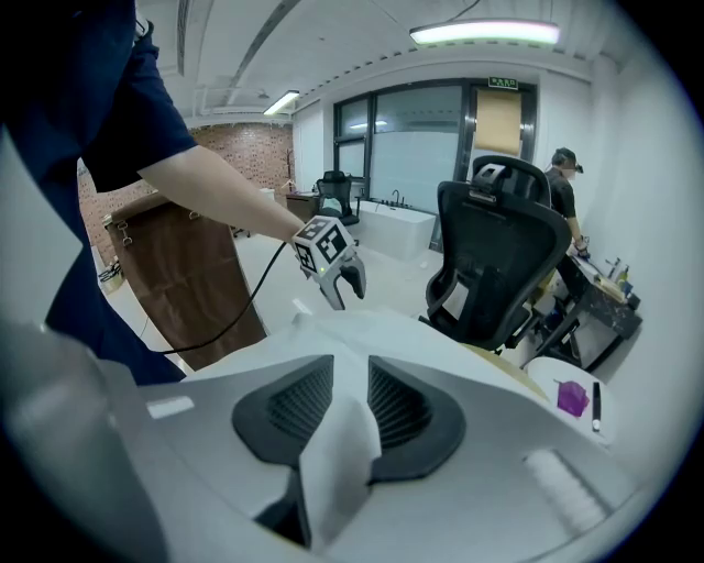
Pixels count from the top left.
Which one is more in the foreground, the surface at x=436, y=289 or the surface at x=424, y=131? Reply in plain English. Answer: the surface at x=436, y=289
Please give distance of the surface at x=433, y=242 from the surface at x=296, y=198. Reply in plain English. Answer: That's roughly 7.7 feet.
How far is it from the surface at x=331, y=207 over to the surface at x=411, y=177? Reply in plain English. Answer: Close to 4.7 feet.
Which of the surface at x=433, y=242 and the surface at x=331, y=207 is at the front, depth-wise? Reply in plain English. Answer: I'd say the surface at x=331, y=207.
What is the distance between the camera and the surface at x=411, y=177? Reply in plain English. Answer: It's 7.7 feet away.
